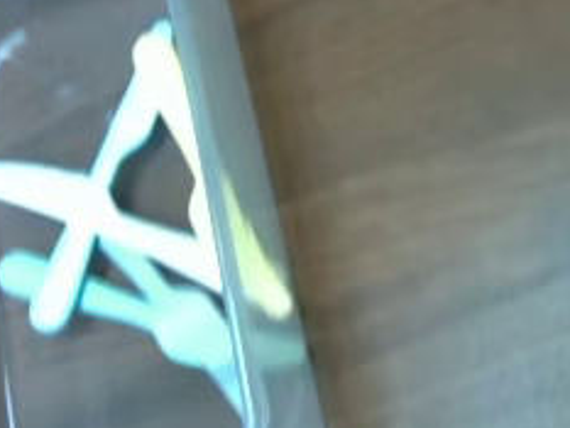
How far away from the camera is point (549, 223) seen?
353 millimetres

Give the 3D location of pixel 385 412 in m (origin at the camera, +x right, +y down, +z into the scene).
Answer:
(0.046, 0.091, 0.359)

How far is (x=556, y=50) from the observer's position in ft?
1.235

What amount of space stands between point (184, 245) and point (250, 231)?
58 mm

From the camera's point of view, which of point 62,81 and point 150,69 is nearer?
point 150,69

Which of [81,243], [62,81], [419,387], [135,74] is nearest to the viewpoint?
[419,387]

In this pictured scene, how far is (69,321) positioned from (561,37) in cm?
29.0

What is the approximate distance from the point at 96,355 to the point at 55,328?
2.4cm

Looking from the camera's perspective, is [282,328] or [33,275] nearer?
[282,328]

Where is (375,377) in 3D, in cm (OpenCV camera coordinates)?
(4.2, 7.6, 36.6)

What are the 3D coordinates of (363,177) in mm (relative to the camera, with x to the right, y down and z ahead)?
(40, -18, 398)

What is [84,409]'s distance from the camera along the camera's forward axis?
0.424 meters

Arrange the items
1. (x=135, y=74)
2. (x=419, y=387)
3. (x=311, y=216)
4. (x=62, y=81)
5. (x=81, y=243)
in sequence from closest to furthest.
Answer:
(x=419, y=387), (x=311, y=216), (x=81, y=243), (x=135, y=74), (x=62, y=81)

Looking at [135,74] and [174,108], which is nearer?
[174,108]

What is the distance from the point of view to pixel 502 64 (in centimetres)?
38.6

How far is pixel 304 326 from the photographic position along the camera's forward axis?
388 millimetres

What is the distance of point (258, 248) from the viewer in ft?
1.188

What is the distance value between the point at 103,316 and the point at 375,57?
0.633 ft

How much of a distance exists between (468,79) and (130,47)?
19.7cm

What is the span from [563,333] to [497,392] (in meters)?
0.040

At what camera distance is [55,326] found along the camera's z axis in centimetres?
42.6

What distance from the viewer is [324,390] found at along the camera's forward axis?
37.4cm

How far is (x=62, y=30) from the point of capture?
503 millimetres
